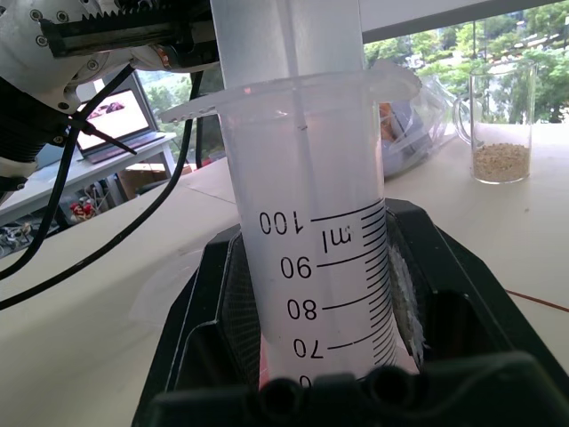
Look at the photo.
When pixel (531,113) and pixel (278,249) are compared by camera distance, the farther is pixel (531,113).
A straight line from pixel (37,100) to pixel (512,189) would be 43 centimetres long.
By my estimate, pixel (107,67) is 21 centimetres from the camera.
In camera coordinates, pixel (512,189) has a depth of 38 centimetres.
The extra depth of pixel (37,100) over pixel (248,157) is 12 centimetres.
The estimated distance from pixel (107,67) to pixel (531,113) is 39 centimetres.
The camera's distance to pixel (324,263) comes out to 7 centimetres.
